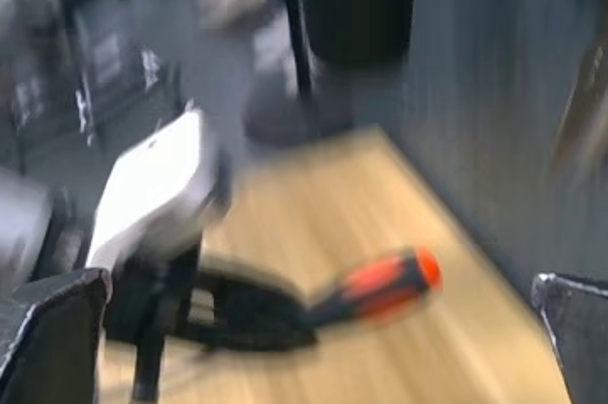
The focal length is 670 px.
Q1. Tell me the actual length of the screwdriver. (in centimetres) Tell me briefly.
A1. Approximately 6.4 cm.

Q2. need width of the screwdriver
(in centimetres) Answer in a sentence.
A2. I'd say 2.5 cm.

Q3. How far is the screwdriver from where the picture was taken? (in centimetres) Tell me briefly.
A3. About 30.2 cm.

